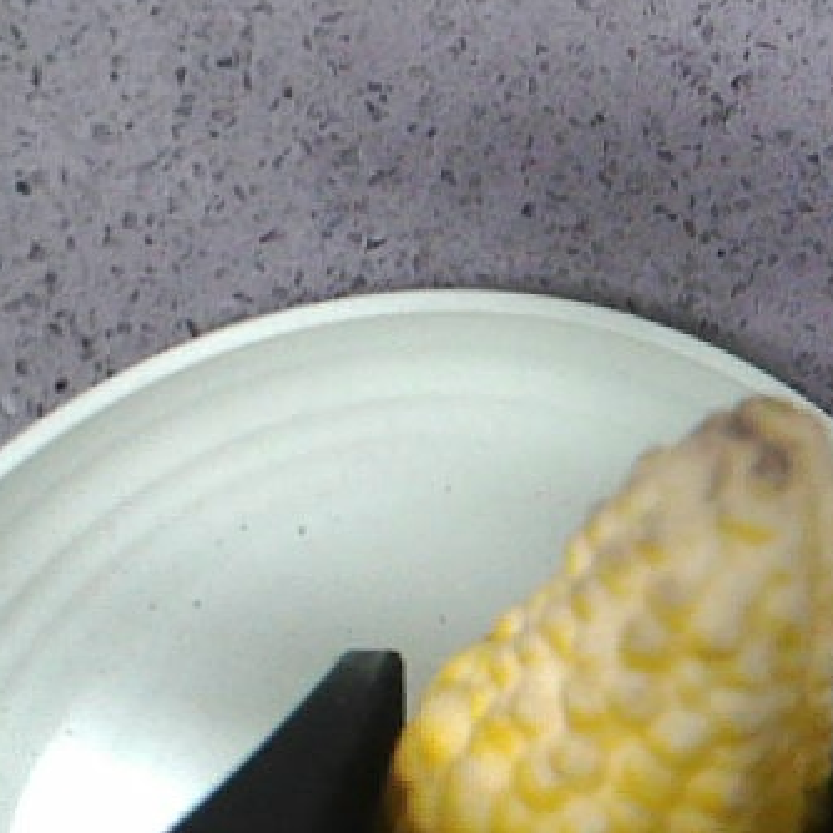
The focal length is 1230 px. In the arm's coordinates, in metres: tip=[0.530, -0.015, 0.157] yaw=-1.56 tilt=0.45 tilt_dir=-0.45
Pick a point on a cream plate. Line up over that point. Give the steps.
Cream plate: at (310, 485)
Where the gripper would land: (598, 741)
Gap right in the picture ~ -0.027 m
Gap up in the picture ~ 0.023 m
Picture right, in the arm's axes = (cos(yaw), sin(yaw)) = (cos(-1.56), sin(-1.56)) = (0.011, -1.000)
Picture up, in the arm's axes = (-sin(yaw), cos(yaw)) = (1.000, 0.011)
Move = gap right * picture right + gap up * picture up = -0.027 * (0.011, -1.000) + 0.023 * (1.000, 0.011) = (0.023, 0.027) m
New position = tip + move = (0.530, -0.015) + (0.023, 0.027) = (0.553, 0.012) m
Distance to move = sqrt(0.023**2 + 0.027**2) = 0.035 m
Lined up before moving (within 0.02 m)? 0.035 >= 0.02, so no
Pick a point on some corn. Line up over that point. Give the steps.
Corn: at (609, 796)
Where the gripper would land: (598, 741)
Gap right in the picture ~ -0.006 m
Gap up in the picture ~ 0.003 m
Picture right, in the arm's axes = (cos(yaw), sin(yaw)) = (cos(-1.56), sin(-1.56)) = (0.011, -1.000)
Picture up, in the arm's axes = (-sin(yaw), cos(yaw)) = (1.000, 0.011)
Move = gap right * picture right + gap up * picture up = -0.006 * (0.011, -1.000) + 0.003 * (1.000, 0.011) = (0.003, 0.006) m
New position = tip + move = (0.530, -0.015) + (0.003, 0.006) = (0.533, -0.009) m
Distance to move = sqrt(0.003**2 + 0.006**2) = 0.007 m
Lined up before moving (within 0.02 m)? 0.007 < 0.02, so yes
